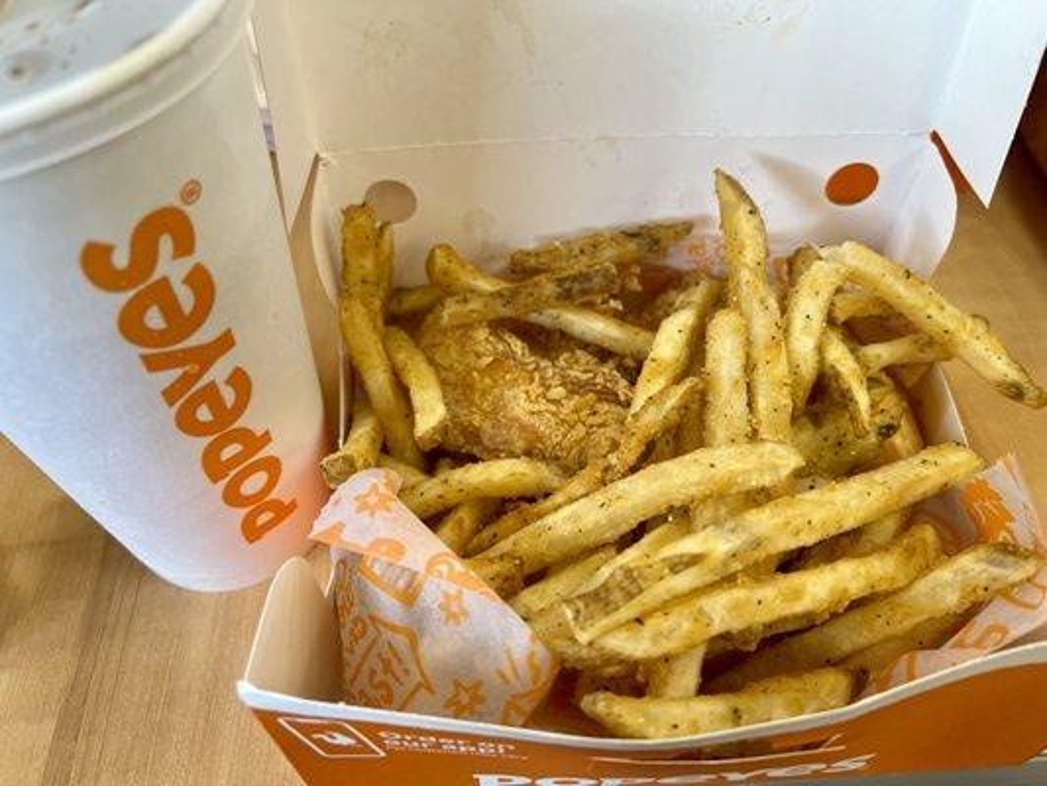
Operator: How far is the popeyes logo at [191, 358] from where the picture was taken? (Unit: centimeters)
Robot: The depth is 31.1 cm.
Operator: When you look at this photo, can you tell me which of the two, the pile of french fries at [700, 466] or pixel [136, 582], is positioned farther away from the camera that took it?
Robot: Looks like pixel [136, 582].
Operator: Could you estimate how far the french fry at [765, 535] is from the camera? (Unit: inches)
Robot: 12.3 in, roughly.
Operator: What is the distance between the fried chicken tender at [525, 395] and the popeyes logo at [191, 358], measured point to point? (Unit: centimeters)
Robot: Around 10.0 cm.
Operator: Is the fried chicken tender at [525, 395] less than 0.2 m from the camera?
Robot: Nope
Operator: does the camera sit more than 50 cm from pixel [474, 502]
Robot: Nope
